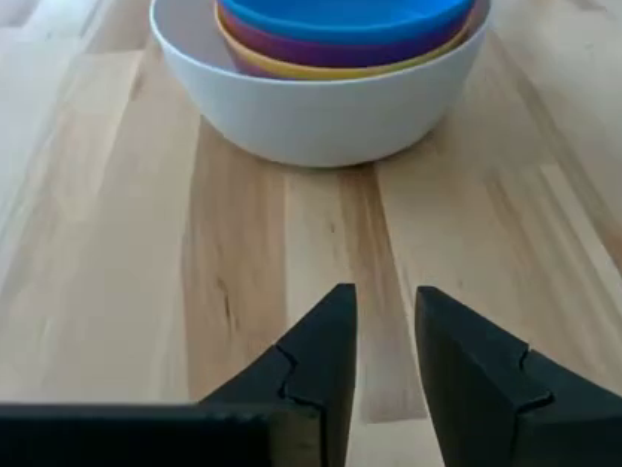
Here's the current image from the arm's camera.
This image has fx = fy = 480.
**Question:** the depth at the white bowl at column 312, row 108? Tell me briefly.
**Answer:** It's 20.2 centimetres away.

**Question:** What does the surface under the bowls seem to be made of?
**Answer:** Wood

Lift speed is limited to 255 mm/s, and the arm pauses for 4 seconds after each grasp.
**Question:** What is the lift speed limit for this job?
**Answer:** 255 mm/s

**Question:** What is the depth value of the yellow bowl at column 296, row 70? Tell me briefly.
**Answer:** Somewhere near 20.3 centimetres.

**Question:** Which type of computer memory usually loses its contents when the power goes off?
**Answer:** RAM

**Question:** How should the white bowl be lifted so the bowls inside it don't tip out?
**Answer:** Grip the rim and keep it level.

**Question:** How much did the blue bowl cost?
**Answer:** Can't tell from the photo.

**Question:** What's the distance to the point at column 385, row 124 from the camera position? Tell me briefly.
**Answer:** Close to 21.4 centimetres.

